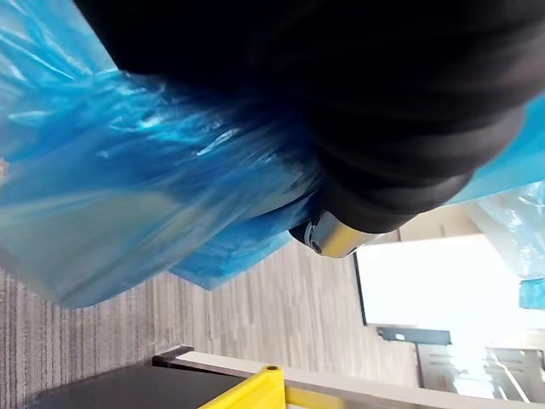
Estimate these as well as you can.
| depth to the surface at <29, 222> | 7.4 cm |
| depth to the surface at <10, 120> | 7.6 cm |
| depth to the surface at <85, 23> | 8.6 cm |
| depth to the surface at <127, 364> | 69.6 cm |
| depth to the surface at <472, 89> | 4.0 cm |
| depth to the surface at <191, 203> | 7.5 cm |
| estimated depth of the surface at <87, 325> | 63.3 cm |
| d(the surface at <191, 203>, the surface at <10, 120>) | 6.0 cm |
